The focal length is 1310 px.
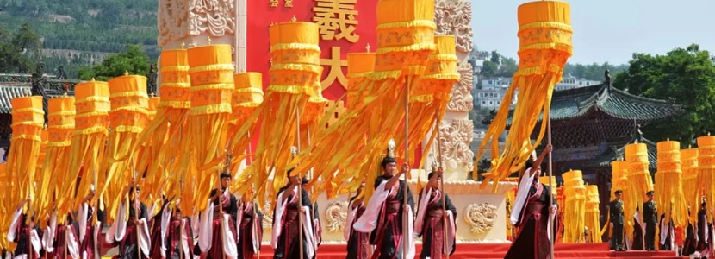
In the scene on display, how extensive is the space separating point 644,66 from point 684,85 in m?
2.98

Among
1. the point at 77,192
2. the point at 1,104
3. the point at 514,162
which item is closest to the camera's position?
the point at 514,162

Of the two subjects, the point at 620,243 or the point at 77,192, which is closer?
the point at 77,192

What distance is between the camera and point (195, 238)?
1504 cm

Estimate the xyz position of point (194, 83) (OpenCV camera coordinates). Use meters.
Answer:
(-1.66, -0.47, 13.35)

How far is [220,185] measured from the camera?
1345cm

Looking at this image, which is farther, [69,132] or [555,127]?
[555,127]

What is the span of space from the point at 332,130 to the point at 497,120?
1561 millimetres

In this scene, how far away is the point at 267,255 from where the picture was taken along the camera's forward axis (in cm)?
1549

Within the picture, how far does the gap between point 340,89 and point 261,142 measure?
503 centimetres

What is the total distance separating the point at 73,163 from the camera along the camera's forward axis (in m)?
15.1

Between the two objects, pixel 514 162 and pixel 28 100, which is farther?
pixel 28 100

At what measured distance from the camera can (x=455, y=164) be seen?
18156 millimetres

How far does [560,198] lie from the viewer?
23.7 metres

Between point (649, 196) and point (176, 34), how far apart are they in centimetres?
823

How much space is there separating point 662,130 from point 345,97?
23.0m

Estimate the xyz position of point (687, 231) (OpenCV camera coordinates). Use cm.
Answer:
(512, 159, 2041)

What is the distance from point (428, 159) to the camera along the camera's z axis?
715 inches

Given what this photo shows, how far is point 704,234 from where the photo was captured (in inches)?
776

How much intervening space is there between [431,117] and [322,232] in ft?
15.7

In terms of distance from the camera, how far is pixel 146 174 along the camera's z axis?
567 inches

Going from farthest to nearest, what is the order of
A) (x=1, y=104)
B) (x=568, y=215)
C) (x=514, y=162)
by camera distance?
(x=1, y=104)
(x=568, y=215)
(x=514, y=162)

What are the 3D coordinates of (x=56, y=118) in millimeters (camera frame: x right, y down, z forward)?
(-3643, -130, 15891)
